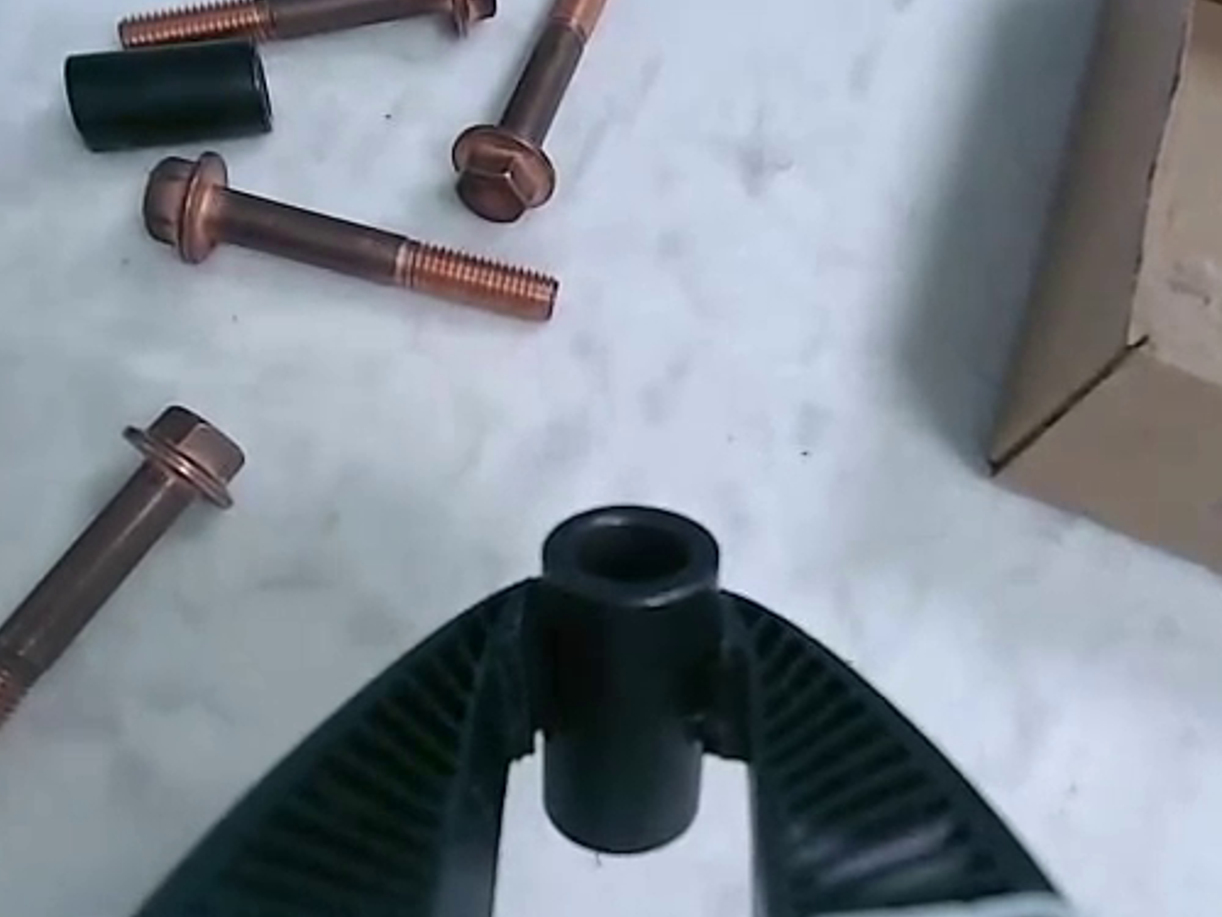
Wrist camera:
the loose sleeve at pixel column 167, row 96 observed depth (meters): 0.198
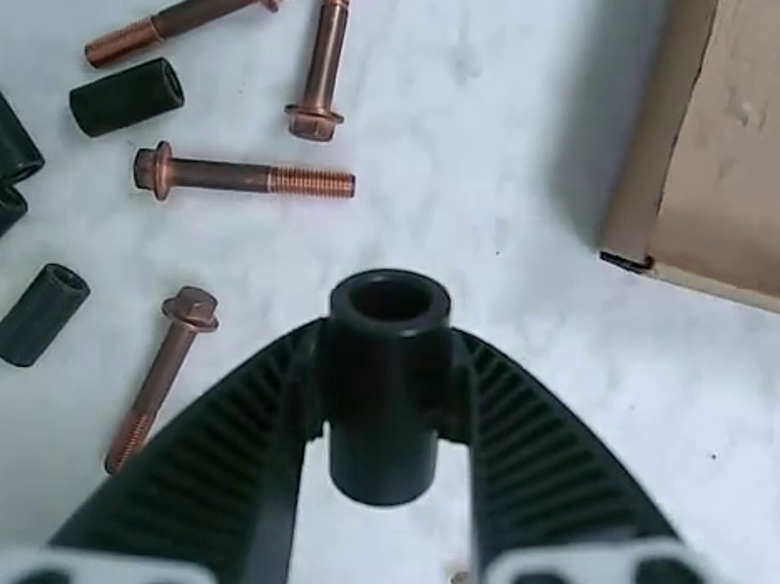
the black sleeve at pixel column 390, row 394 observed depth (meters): 0.122
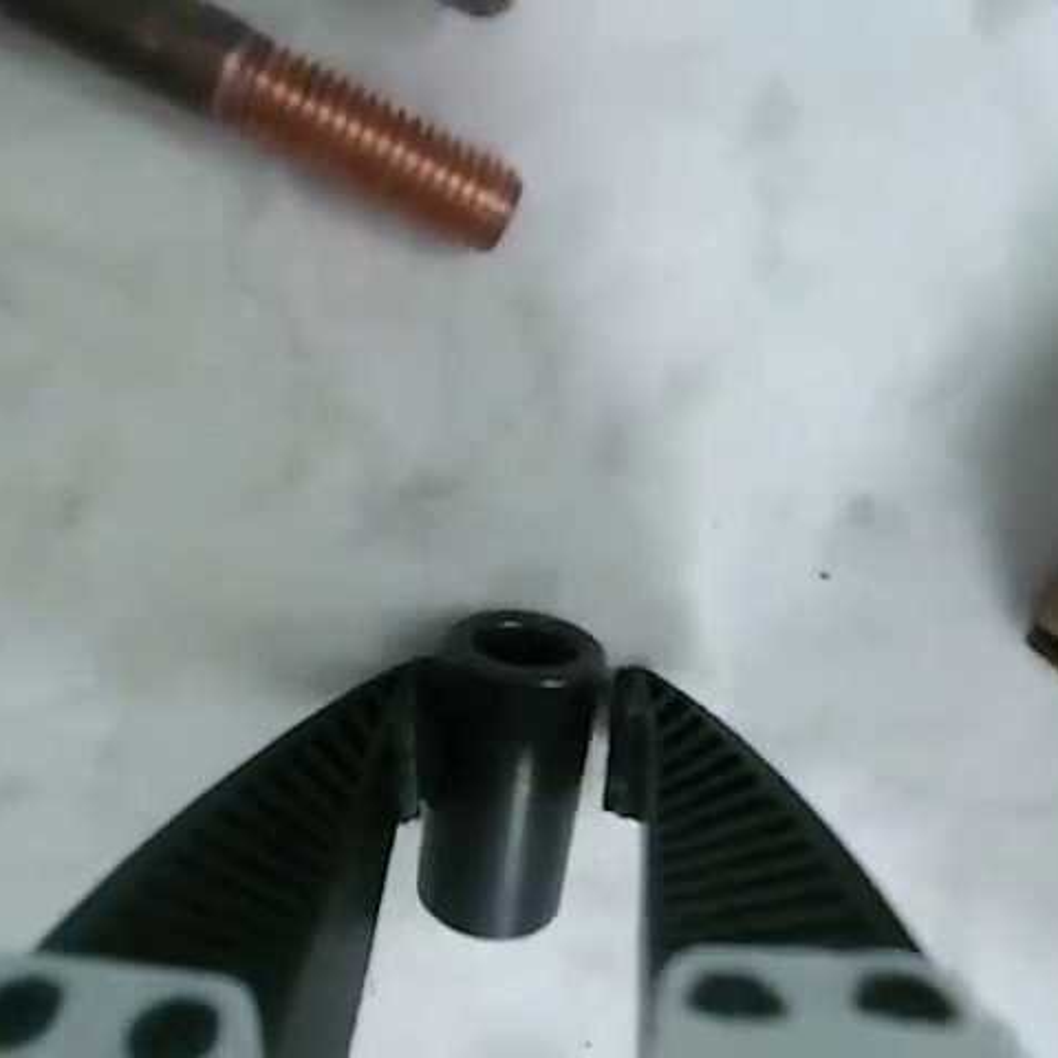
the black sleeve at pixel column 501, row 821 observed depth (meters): 0.121
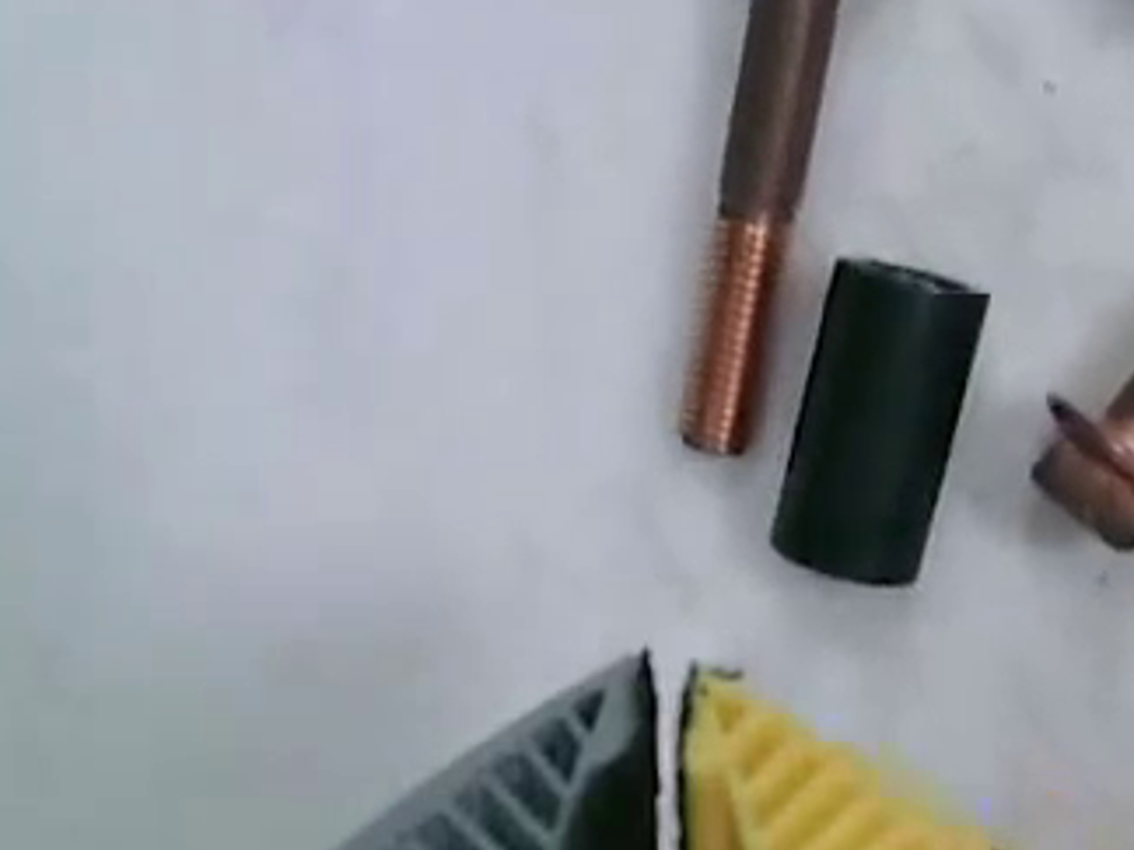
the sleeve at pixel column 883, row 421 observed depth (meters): 0.169
